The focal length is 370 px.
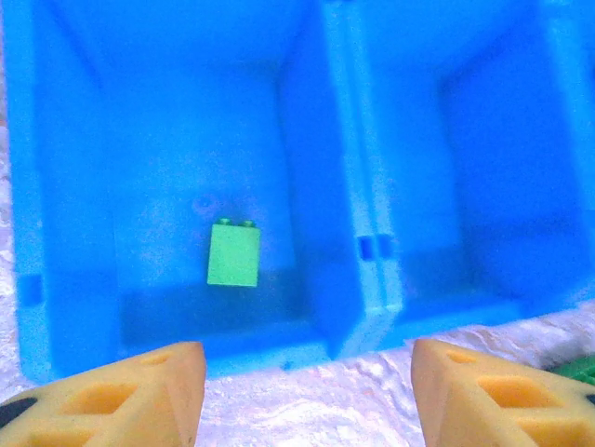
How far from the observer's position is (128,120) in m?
0.260

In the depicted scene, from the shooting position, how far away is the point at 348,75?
0.187 meters

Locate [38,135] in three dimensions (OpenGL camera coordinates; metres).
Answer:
(-0.110, 0.037, -0.151)

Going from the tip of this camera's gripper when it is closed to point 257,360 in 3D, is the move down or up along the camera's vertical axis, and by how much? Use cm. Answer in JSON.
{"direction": "down", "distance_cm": 4.5}

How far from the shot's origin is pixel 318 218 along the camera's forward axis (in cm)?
22.5

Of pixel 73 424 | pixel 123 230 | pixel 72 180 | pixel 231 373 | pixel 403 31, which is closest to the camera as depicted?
pixel 73 424

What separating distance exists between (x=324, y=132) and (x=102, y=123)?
6.29 inches

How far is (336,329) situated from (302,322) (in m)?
0.059

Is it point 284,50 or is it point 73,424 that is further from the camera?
point 284,50

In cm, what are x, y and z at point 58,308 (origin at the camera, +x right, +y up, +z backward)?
(-10.0, -3.5, -14.8)

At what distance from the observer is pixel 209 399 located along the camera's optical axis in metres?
0.255

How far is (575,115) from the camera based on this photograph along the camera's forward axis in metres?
0.222

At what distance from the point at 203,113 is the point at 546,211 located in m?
0.252

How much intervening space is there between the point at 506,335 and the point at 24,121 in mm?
374

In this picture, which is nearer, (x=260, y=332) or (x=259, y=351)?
(x=259, y=351)

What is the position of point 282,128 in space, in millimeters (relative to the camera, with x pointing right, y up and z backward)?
(-16, 76, -288)

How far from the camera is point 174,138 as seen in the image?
0.267m

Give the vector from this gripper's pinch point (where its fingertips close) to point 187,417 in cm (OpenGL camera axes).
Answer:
(-2.7, -0.8, 1.2)

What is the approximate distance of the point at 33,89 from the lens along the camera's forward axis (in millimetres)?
151

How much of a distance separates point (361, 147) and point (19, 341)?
0.167m

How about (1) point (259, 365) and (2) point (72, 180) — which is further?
(1) point (259, 365)

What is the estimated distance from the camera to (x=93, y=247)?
0.670ft

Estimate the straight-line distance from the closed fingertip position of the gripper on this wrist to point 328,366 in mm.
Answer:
202

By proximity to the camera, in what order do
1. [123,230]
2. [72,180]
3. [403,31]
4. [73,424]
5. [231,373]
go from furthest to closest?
1. [403,31]
2. [123,230]
3. [231,373]
4. [72,180]
5. [73,424]

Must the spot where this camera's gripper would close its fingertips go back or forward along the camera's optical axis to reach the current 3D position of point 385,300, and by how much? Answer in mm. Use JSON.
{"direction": "forward", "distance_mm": 84}

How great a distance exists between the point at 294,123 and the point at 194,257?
11.9cm

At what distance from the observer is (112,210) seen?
0.824ft
